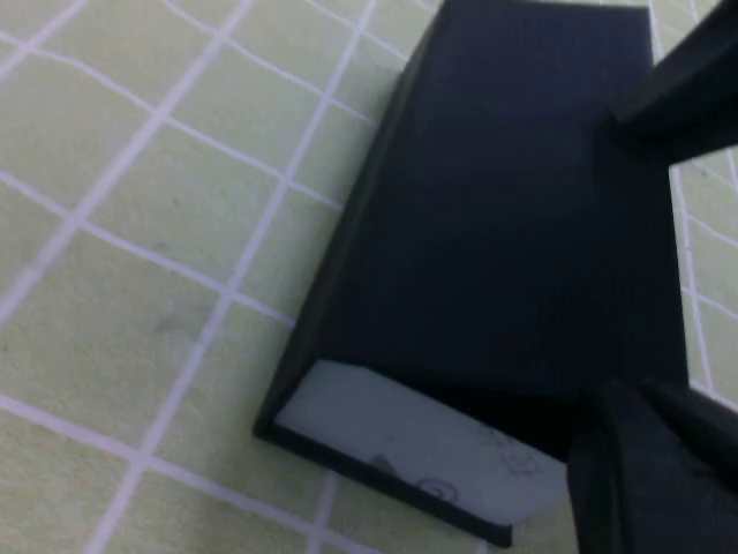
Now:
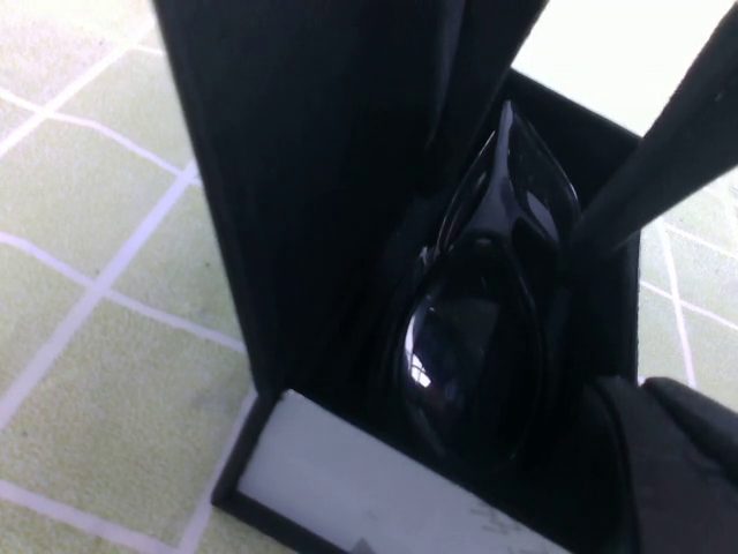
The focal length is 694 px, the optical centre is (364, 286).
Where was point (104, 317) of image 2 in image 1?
[79, 248]
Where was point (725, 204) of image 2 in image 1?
hidden
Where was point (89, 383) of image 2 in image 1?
[64, 306]
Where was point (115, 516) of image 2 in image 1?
[85, 421]
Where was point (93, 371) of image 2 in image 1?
[69, 295]
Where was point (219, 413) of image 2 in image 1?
[181, 337]
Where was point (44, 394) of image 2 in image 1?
[24, 314]
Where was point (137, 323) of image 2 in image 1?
[109, 254]
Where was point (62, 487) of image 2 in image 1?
[39, 395]
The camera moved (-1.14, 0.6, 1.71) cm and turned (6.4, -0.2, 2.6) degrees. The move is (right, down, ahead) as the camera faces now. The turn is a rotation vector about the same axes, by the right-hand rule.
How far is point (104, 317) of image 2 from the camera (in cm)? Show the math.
Match in image 1: (79, 248)
Lens distortion: small
Without the rotation = (79, 248) rotated by (-6.4, 0.2, -2.6) degrees = (82, 338)
Disparity in x = 82 - 104 = -22 px
Pixels from centre = 82 - 364 = -282 px
Depth = (focal length × move right - pixels from centre × move ahead) / disparity = (694 × (-1.14) - (-282) × 1.71) / (-22) = (-791.16 - (-482.22)) / (-22) = -308.94 / (-22) = 14.0 cm
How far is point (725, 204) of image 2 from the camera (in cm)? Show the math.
Match in image 1: hidden, so can't triangulate
Estimated depth ≈ 29.4 cm
